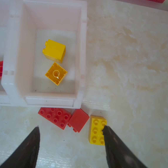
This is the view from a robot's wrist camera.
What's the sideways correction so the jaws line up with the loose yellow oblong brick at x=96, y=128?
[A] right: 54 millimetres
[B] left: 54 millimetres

[A] right: 54 millimetres

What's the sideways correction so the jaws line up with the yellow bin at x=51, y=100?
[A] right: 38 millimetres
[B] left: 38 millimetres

[B] left: 38 millimetres

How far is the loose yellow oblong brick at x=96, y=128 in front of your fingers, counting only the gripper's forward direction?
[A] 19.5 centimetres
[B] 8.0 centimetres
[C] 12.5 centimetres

[B] 8.0 centimetres

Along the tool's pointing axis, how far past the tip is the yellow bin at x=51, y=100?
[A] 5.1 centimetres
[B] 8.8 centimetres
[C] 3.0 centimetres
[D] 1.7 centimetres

[B] 8.8 centimetres

